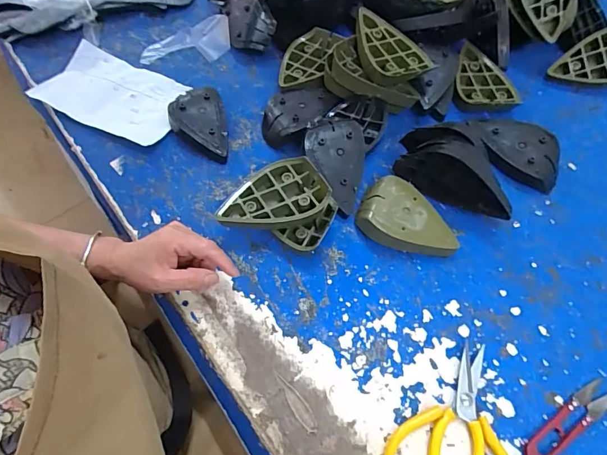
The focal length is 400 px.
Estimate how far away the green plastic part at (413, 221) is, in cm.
47.2
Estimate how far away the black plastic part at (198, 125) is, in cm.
54.3
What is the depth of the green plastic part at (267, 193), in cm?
45.9
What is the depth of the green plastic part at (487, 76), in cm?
57.4
